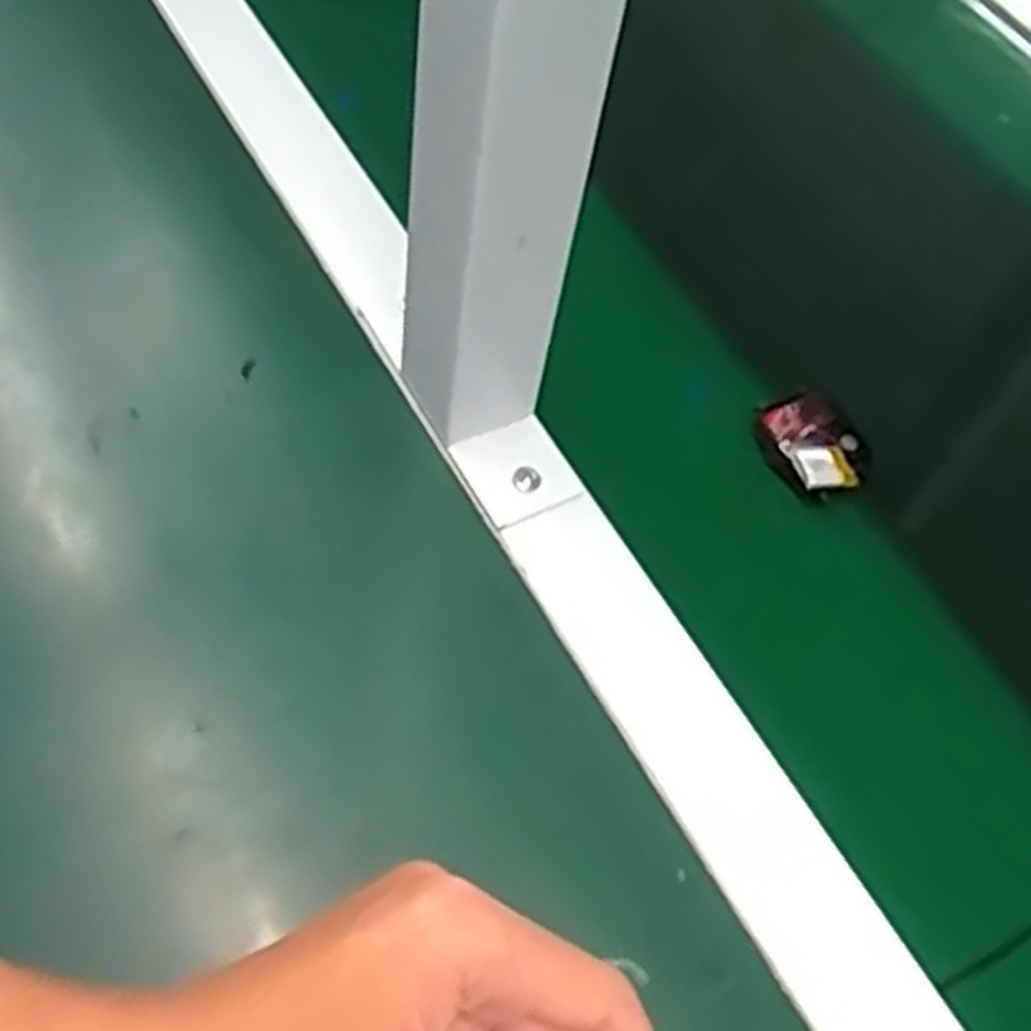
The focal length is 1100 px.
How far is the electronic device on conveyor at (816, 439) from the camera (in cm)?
43.3
